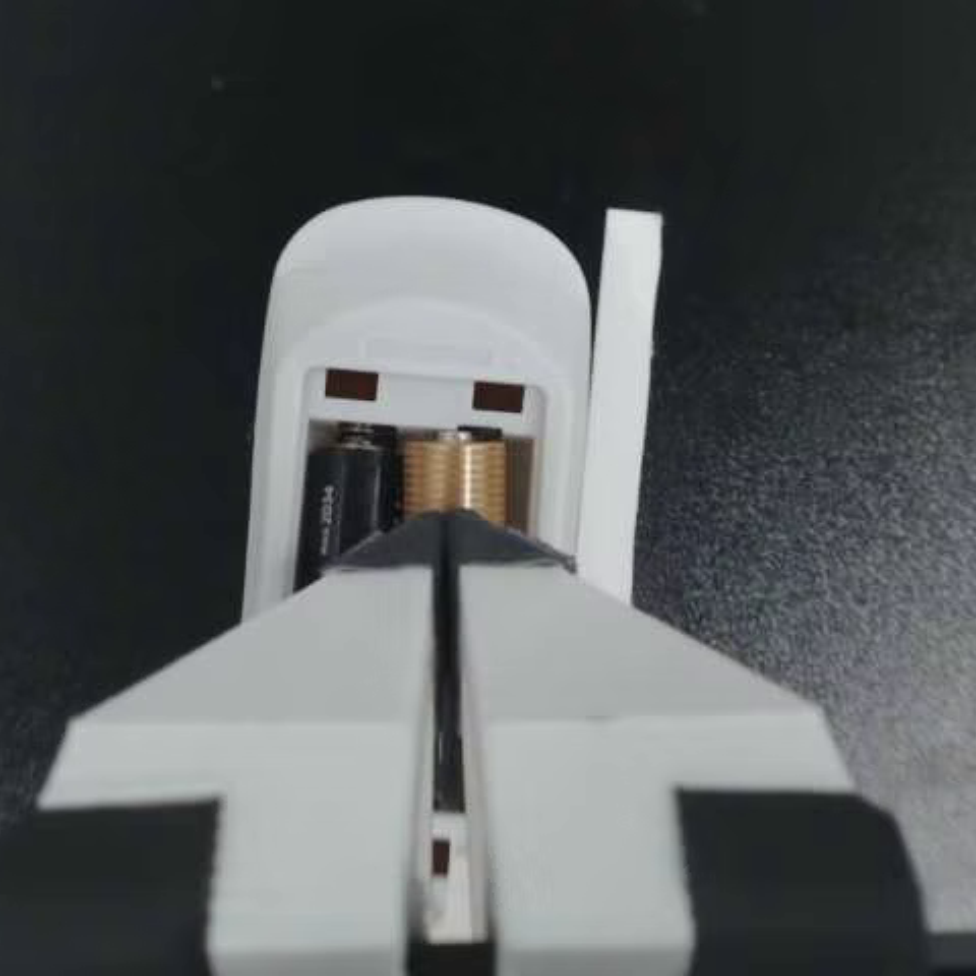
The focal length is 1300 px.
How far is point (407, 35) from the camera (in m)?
0.204
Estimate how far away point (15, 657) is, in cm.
19.7
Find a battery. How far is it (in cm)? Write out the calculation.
Position in the image: (348, 499)
Endpoints: (304, 504), (391, 513)
Apparent size = sqrt((391 - 304)^2 + (513 - 504)^2) = 87 px
Actual size ≈ 1.2 cm
Depth = focal length * actual size / apparent size = 1300 * 1.2 / 87 = 17.9 cm
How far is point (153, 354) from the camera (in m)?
0.200
